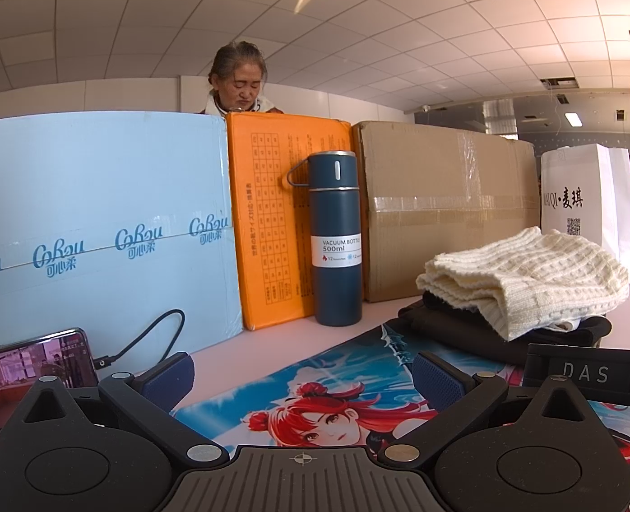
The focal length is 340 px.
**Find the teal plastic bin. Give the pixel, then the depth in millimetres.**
teal plastic bin not visible

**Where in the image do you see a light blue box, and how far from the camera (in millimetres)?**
(77, 232), 259 millimetres

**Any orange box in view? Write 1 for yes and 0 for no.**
1

